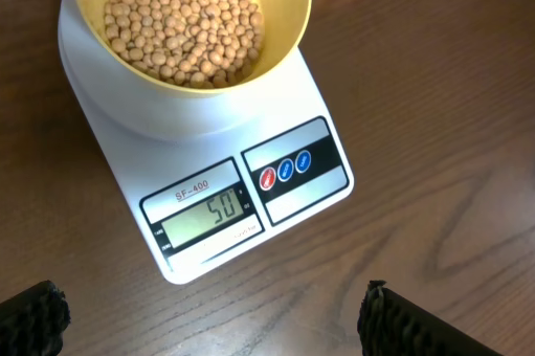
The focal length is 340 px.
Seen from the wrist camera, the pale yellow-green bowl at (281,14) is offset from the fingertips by 1.5 inches right.
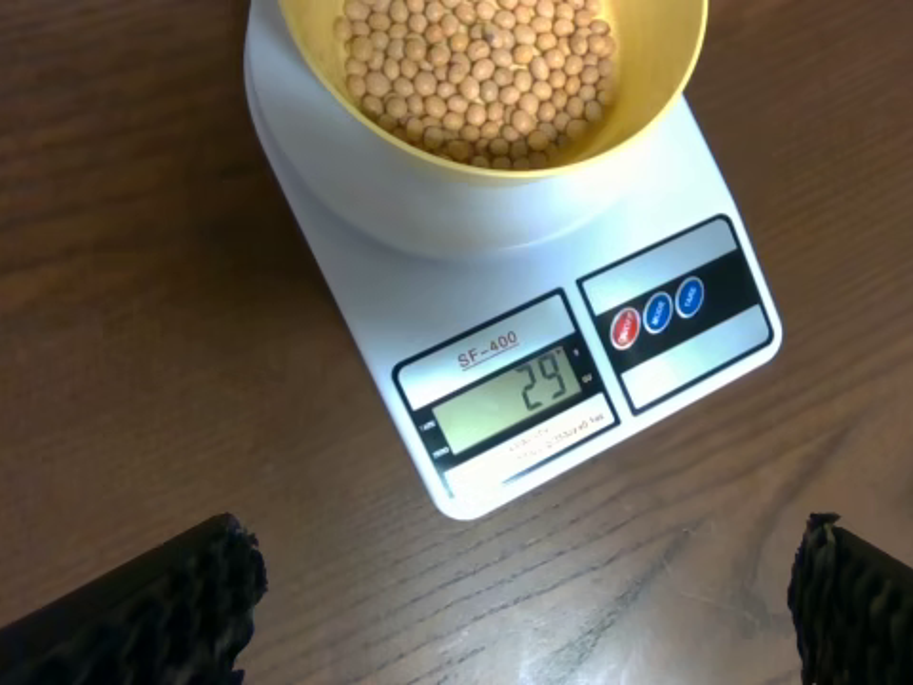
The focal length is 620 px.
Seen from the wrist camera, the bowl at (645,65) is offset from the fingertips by 1.4 inches right.
